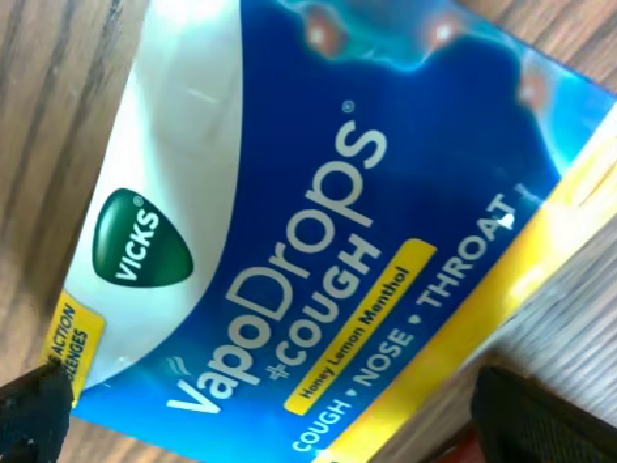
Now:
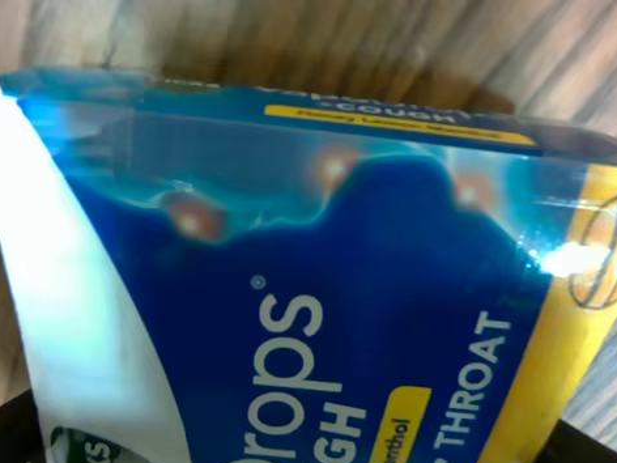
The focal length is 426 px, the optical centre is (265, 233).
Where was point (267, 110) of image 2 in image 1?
out of view
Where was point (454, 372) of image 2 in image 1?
moved
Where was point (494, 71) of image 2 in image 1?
out of view
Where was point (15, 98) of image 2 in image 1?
out of view
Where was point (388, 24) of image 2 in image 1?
out of view
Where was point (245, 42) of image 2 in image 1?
out of view
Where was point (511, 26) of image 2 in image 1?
out of view
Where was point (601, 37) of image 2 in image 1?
out of view
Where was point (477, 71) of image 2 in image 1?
out of view
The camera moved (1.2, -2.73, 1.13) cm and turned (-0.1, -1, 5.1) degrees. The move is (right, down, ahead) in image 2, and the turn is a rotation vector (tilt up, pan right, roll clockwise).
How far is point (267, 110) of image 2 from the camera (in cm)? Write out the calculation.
In image 1: out of view, so can't triangulate
Estimated depth: about 5.3 cm
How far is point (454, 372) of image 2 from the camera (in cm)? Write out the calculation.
In image 1: it moved, so can't triangulate
Estimated depth: about 5.6 cm
